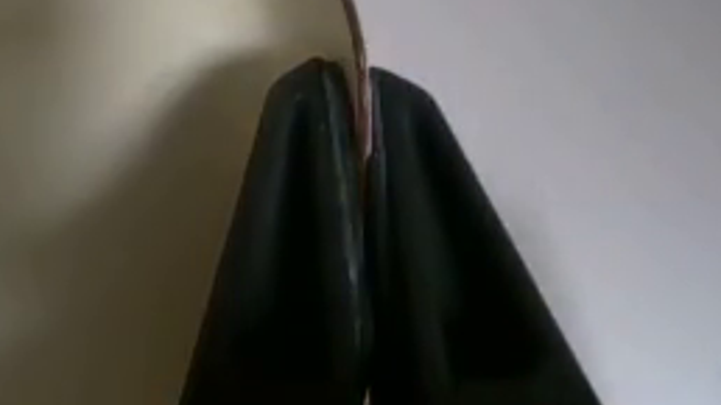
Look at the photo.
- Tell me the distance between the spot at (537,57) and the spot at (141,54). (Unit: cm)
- about 6.4 cm
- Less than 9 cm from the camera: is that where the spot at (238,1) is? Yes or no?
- no
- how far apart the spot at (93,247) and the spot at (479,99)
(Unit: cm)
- about 6.5 cm
